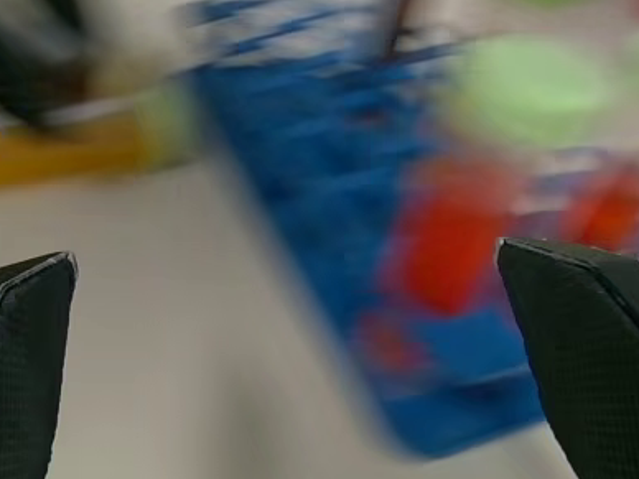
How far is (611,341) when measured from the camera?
0.078 meters

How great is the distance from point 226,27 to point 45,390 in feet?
0.842

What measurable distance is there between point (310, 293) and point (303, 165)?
48 millimetres

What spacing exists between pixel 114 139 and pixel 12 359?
0.208 m

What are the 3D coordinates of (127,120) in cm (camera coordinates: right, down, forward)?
(-8.1, -5.1, 26.9)

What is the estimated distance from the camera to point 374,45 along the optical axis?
1.011 ft

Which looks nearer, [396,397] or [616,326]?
[616,326]

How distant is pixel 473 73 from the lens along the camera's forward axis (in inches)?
5.98

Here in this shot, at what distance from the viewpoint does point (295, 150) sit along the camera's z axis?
245mm

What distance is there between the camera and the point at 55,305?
0.090 meters

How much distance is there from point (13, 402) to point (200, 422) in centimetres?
12.8

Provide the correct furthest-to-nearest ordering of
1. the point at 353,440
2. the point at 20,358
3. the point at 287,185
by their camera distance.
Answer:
the point at 287,185 > the point at 353,440 > the point at 20,358

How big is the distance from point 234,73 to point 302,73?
3.0cm

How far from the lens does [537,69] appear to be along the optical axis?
0.507 ft

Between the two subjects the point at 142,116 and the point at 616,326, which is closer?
the point at 616,326

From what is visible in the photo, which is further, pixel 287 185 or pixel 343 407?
pixel 287 185

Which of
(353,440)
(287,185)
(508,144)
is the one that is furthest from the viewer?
(287,185)

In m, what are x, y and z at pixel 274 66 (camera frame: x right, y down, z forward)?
(-0.021, -0.077, 0.291)

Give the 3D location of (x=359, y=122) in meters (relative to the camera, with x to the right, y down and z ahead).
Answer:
(0.016, -0.048, 0.271)

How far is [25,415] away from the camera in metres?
0.075

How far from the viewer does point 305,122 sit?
262 mm

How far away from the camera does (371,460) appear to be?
20.0 centimetres

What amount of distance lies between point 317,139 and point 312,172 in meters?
0.021
